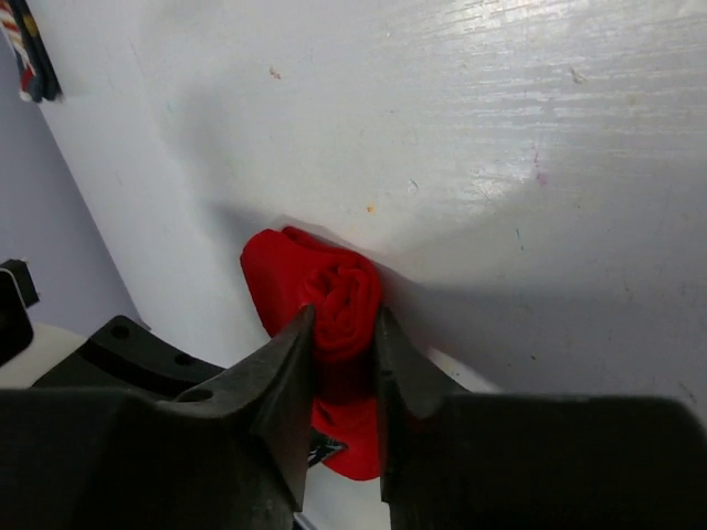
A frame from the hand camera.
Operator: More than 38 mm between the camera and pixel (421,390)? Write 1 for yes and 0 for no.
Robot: 1
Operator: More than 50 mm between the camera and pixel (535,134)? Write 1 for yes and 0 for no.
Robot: 1
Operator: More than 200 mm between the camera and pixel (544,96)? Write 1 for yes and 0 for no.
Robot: 0
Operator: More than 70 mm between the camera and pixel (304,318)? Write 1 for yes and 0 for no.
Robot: 1
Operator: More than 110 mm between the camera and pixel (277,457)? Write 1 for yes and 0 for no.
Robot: 0
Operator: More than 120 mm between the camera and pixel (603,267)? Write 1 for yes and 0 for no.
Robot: 0
